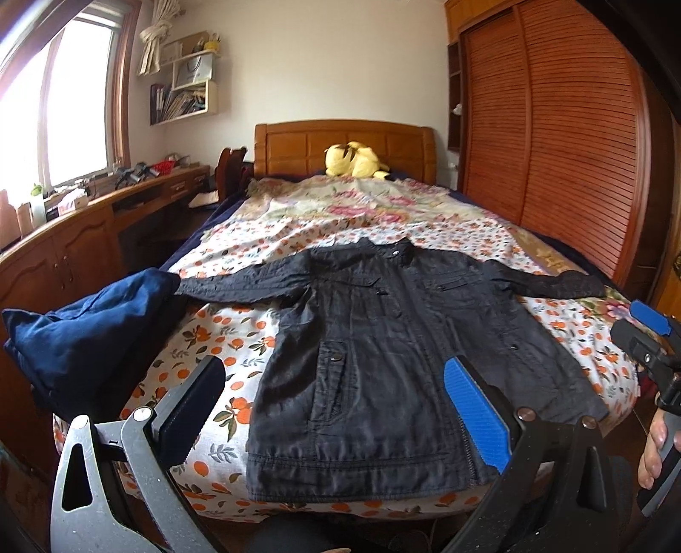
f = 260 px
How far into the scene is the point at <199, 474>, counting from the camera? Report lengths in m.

around 0.210 metres

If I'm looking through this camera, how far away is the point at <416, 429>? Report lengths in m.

around 0.248 metres

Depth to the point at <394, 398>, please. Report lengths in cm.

around 28.7 centimetres

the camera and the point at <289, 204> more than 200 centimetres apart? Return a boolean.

false

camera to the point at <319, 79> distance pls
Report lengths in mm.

around 1590 millimetres

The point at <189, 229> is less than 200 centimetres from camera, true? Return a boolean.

true

